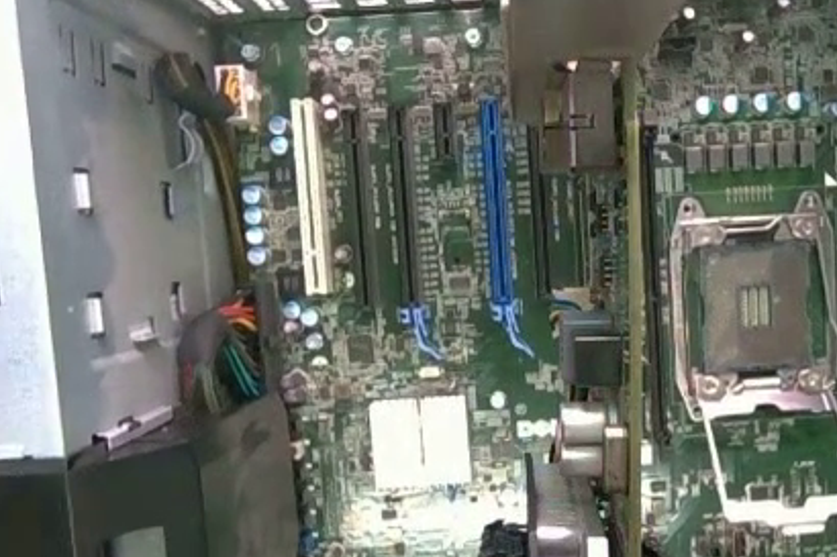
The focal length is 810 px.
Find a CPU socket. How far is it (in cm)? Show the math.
Pixel: (756, 278)
Edge pixels: (742, 218), (785, 529)
Size in the image = sqrt((785 - 742)^2 + (529 - 218)^2) = 314 px
Actual size ≈ 13.7 cm
Distance = focal length * actual size / size in the image = 810 * 13.7 / 314 = 35.3 cm
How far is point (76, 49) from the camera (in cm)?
24.5
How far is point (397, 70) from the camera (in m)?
0.361
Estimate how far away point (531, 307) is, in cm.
36.8
